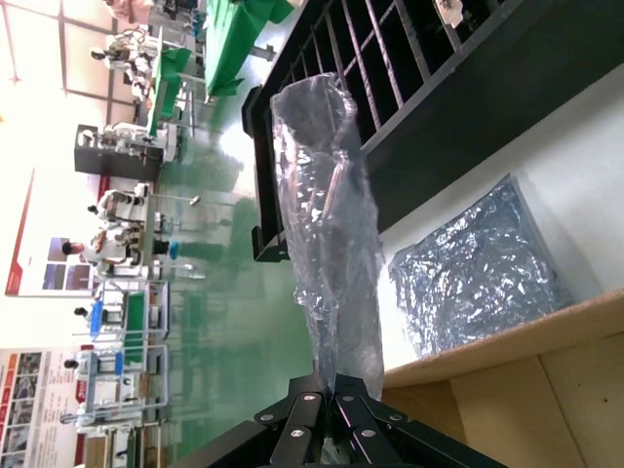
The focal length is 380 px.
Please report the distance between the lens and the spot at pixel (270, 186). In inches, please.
Approximately 26.8 in.
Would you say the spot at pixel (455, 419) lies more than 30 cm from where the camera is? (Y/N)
Y.
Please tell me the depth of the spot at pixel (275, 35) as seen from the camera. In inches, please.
Approximately 111.9 in.
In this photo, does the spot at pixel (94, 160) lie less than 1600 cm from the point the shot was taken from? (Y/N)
Y.
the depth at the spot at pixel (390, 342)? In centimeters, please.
Approximately 54.8 cm.
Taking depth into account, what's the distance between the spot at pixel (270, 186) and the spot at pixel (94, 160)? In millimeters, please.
Approximately 7650 mm.
